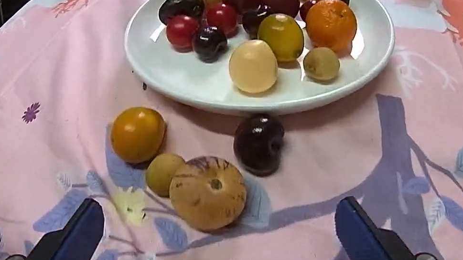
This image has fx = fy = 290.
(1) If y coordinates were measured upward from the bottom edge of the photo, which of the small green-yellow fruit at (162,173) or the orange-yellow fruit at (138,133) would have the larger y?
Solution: the orange-yellow fruit
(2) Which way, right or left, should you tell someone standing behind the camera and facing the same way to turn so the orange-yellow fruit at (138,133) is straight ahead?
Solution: left
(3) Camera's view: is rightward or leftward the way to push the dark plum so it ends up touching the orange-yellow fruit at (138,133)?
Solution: leftward
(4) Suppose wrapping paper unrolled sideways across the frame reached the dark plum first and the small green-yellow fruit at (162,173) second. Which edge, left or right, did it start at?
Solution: right
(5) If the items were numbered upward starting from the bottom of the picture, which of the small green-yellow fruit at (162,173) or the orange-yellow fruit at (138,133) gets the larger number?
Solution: the orange-yellow fruit
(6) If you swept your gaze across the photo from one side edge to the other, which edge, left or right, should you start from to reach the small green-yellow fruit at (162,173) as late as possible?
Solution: right
